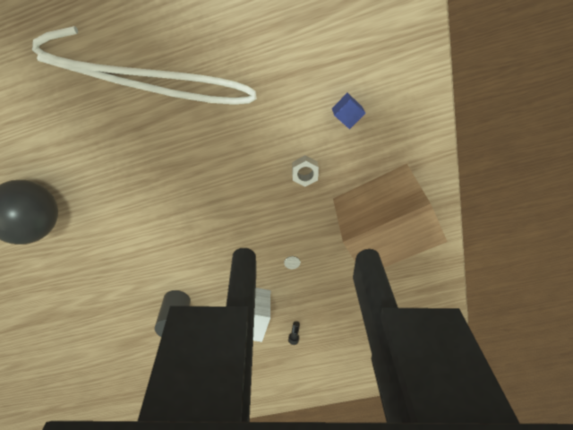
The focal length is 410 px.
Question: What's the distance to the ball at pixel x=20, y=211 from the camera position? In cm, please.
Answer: 37.8 centimetres

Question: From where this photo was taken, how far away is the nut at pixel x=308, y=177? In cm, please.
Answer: 42.4 centimetres

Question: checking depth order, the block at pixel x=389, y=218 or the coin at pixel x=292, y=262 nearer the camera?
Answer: the block

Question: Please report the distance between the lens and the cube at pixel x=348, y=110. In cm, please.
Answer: 37.1 centimetres

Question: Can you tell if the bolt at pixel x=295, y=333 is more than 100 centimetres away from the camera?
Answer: no

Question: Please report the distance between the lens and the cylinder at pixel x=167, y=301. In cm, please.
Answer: 50.4 centimetres

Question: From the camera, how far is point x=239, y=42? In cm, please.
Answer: 35.4 centimetres

